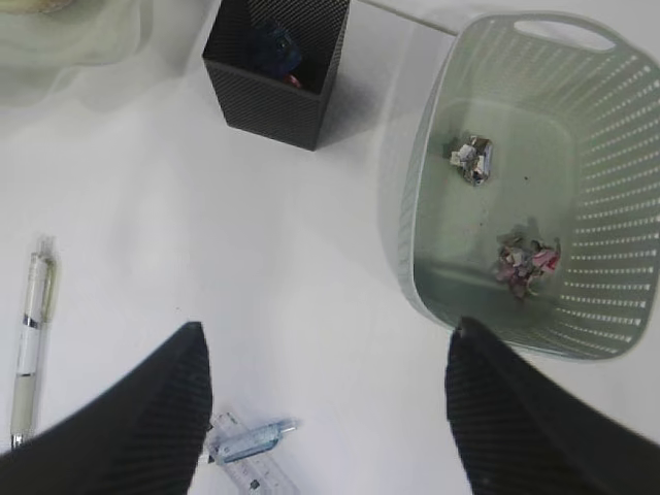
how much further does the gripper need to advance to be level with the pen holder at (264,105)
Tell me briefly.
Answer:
I'd say 23.3 cm.
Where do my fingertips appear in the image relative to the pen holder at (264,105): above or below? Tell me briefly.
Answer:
The fingertips appear below the pen holder at (264,105) in the image.
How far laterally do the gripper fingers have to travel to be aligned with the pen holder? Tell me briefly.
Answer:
Looks like 3.6 cm to the left.
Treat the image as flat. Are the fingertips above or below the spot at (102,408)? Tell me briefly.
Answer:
In the image, the fingertips are above the spot at (102,408).
